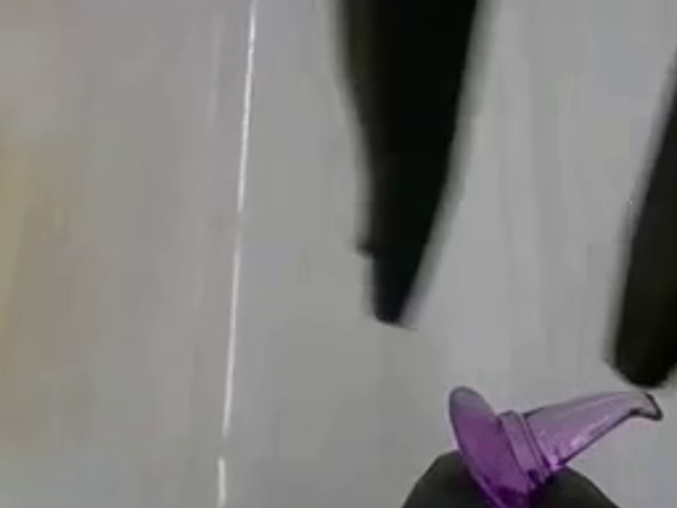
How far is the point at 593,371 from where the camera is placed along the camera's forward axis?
12.66 inches

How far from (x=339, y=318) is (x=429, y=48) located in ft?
0.843

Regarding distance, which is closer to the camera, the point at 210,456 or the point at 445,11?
the point at 445,11

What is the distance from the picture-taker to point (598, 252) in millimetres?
346

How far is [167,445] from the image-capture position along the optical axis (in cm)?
31.1

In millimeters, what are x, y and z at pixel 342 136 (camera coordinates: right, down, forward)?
(3, -49, 374)

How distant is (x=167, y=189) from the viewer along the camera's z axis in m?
0.362

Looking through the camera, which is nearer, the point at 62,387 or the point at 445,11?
the point at 445,11

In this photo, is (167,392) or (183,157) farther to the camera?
(183,157)

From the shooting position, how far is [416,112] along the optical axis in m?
0.083

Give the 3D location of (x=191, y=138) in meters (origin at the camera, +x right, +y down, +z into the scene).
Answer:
(-0.060, -0.047, 0.374)

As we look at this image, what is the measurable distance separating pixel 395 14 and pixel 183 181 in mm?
292

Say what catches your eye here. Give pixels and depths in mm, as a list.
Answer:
- tiny purple witch-hat trinket [548, 429]: 100 mm

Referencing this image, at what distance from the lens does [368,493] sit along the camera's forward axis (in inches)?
11.86

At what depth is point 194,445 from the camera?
311mm

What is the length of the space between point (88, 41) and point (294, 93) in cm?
9.4

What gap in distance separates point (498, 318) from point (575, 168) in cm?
8.1

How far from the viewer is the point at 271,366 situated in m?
0.325
